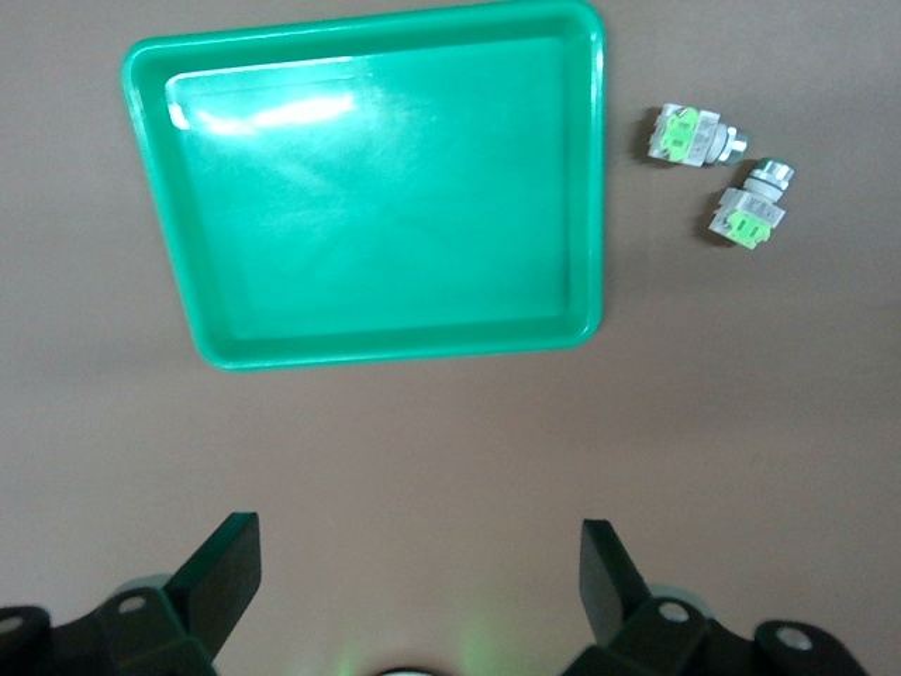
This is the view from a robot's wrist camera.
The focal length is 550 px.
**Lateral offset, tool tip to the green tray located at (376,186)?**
5.1 cm to the left

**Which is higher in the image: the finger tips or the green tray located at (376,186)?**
the green tray located at (376,186)

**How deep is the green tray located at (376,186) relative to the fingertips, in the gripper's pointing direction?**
27.7 cm

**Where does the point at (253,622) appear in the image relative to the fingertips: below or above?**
below

